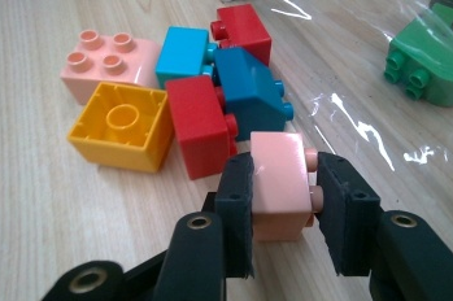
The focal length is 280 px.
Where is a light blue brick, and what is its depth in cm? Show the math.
Location: (183, 55)
Opposite edges: (160, 54), (210, 63)
Apparent size = √((210 − 160)² + (63 − 54)²) = 51 px
Physical size ≈ 2.2 cm
Depth = focal length × physical size / apparent size = 280 × 2.2 / 51 = 12.1 cm
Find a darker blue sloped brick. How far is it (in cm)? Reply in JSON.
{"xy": [251, 91], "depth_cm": 11.6}
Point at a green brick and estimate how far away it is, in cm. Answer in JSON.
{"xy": [443, 66], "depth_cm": 13.8}
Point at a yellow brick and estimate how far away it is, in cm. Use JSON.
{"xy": [122, 126], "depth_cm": 12.3}
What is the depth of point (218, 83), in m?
0.128
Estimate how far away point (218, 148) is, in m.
0.113
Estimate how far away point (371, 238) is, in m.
0.071
